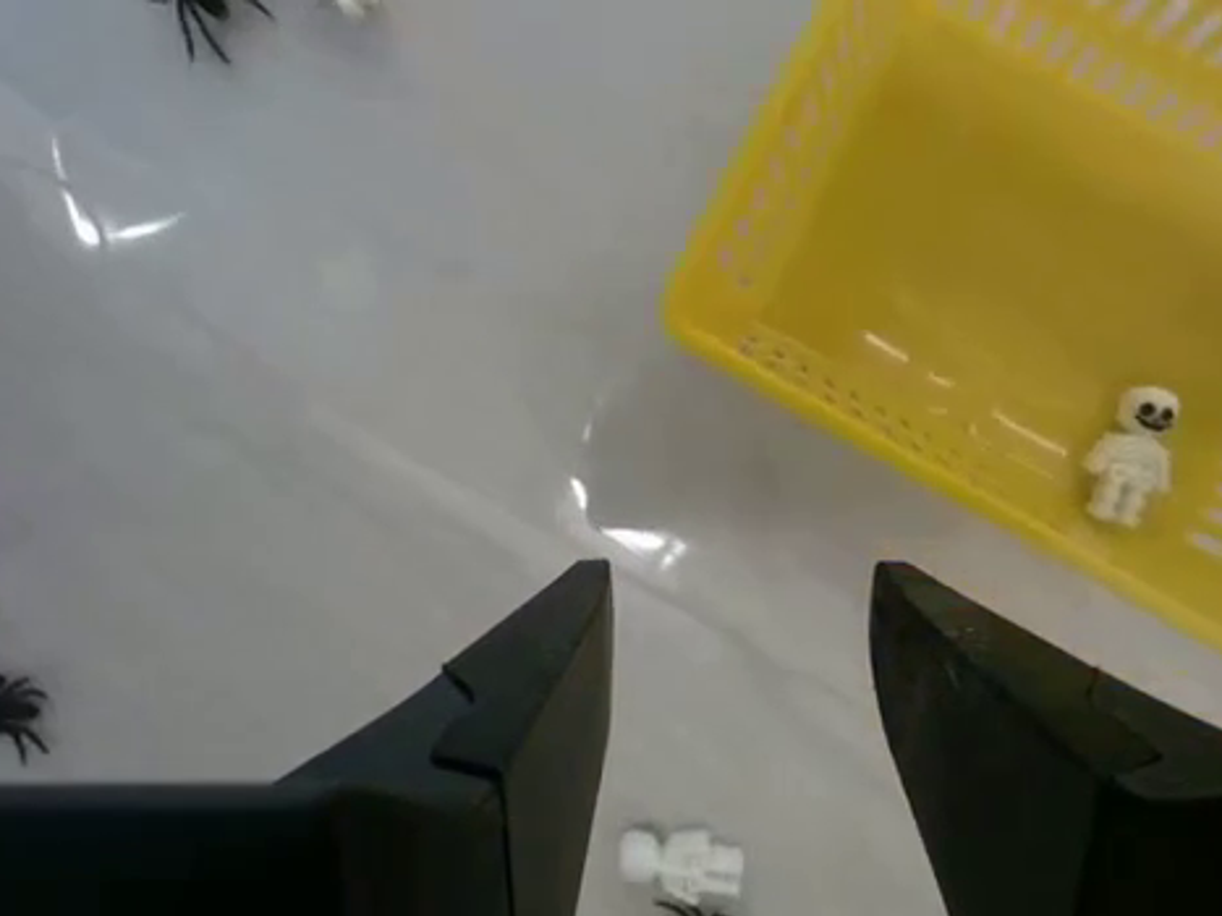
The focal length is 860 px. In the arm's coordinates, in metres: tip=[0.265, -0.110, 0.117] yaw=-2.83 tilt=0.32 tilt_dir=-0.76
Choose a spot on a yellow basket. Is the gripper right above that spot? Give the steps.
Yellow basket: pixel (1105, 338)
Spot straight below the gripper: (795, 502)
Offset right in the picture: about 0.078 m
Offset up in the picture: about 0.043 m
Picture right, in the arm's axes = (cos(yaw), sin(yaw)) = (cos(-2.83), sin(-2.83)) = (-0.952, -0.307)
Picture up, in the arm's axes = (-sin(yaw), cos(yaw)) = (0.307, -0.952)
Move = offset right * picture right + offset up * picture up = 0.078 * (-0.952, -0.307) + 0.043 * (0.307, -0.952) = (-0.061, -0.065) m
Goal = tip + move = (0.265, -0.110) + (-0.061, -0.065) = (0.204, -0.175) m
Length of the move = sqrt((-0.061)^2 + (-0.065)^2) = 0.089 m
Lined up (within 0.02 m)? 0.089 >= 0.02, so no
